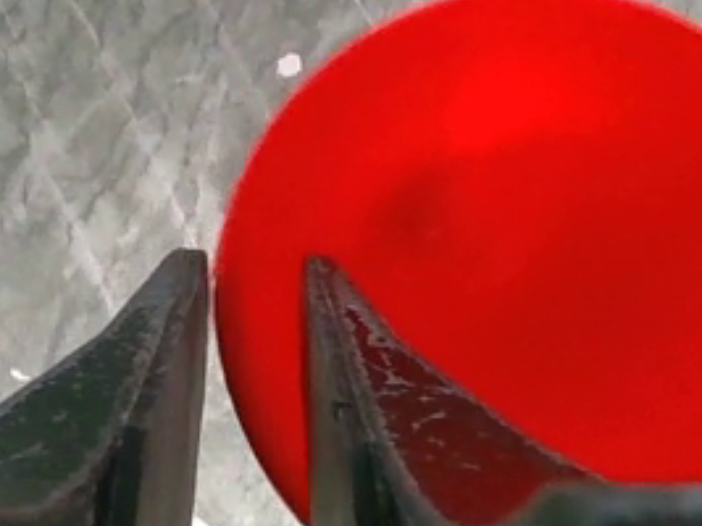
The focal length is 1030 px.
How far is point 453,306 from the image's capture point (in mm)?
175

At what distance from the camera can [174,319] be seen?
11.6 centimetres

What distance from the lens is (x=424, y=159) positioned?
0.549 ft

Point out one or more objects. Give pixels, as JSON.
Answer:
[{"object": "red glass", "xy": [556, 224]}]

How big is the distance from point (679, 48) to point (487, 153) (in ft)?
0.11

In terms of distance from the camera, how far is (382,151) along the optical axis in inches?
6.41

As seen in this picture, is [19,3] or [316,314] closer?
[316,314]

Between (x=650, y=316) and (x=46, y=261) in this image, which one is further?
(x=46, y=261)

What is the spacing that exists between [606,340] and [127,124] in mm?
164

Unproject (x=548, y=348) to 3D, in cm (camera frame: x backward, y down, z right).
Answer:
(-17.5, 1.3, 3.2)

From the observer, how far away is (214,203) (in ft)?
0.96

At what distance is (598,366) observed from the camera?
0.566 feet

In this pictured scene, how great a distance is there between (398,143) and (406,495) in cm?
9.9

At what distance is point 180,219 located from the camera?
29.2 centimetres

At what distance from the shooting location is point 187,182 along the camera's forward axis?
292 mm

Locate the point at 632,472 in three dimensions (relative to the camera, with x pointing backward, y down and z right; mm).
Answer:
(-166, 31, 43)

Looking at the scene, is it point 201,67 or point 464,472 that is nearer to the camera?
point 464,472

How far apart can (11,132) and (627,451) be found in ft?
0.63
